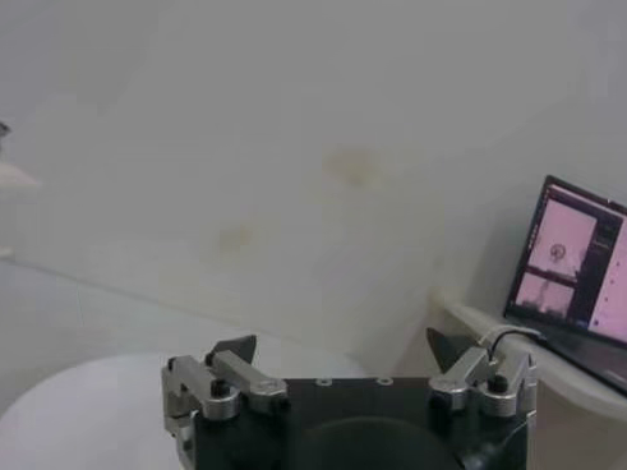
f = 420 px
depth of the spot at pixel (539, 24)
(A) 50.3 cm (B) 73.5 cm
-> (B) 73.5 cm
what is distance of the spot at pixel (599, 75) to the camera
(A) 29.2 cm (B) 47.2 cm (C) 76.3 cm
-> (C) 76.3 cm
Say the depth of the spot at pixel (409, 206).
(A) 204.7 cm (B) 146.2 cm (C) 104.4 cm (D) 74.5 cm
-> (D) 74.5 cm
